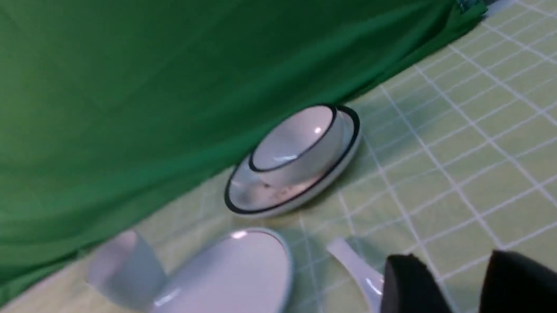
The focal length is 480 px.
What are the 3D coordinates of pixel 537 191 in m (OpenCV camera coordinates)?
(0.194, 0.027, 0.363)

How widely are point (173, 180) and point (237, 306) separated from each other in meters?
0.335

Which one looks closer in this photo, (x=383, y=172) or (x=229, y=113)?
(x=383, y=172)

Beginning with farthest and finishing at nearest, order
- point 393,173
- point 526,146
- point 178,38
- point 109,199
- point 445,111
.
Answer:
point 109,199, point 178,38, point 445,111, point 393,173, point 526,146

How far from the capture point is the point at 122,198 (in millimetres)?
740

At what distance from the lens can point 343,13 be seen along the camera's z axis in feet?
2.034

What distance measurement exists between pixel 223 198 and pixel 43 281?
1.259 feet

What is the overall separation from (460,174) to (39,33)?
553mm

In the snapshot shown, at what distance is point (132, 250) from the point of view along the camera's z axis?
49.7 centimetres

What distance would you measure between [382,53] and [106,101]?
39.0 cm

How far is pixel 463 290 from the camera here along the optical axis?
0.327 meters

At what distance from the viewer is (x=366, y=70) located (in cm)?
64.8

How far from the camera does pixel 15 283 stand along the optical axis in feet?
2.622

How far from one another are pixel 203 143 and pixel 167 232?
0.474ft

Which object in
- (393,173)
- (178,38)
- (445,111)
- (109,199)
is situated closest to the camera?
(393,173)

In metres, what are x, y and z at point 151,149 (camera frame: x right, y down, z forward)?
(-0.190, -0.010, 0.715)

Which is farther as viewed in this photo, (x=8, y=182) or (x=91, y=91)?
(x=8, y=182)

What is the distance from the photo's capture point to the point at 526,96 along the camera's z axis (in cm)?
46.6

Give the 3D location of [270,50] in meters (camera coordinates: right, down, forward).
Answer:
(-0.011, -0.143, 0.645)

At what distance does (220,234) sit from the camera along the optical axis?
1.837ft

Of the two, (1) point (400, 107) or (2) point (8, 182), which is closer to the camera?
(1) point (400, 107)

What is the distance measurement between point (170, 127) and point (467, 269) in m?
0.478

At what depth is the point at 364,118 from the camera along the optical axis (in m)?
0.601
